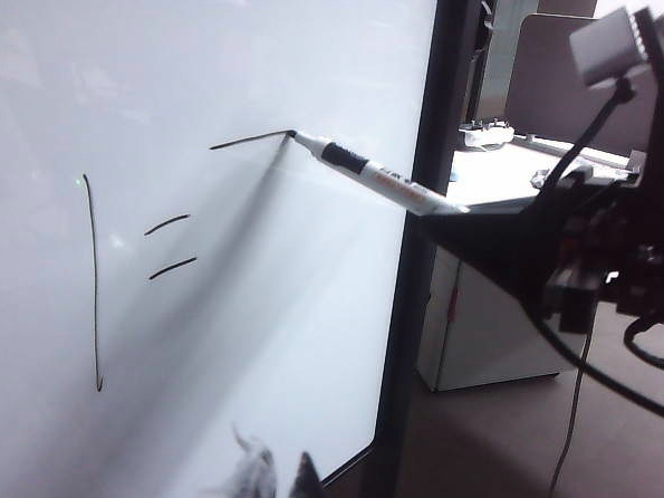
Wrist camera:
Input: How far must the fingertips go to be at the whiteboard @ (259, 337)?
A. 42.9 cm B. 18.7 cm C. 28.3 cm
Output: C
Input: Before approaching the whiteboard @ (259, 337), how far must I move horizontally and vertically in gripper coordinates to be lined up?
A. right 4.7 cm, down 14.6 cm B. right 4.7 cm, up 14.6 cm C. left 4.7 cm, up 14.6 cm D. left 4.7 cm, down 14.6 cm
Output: D
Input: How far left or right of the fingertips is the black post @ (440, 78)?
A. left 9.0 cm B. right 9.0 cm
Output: B
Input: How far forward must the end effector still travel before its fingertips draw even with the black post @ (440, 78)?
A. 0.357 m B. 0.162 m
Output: A
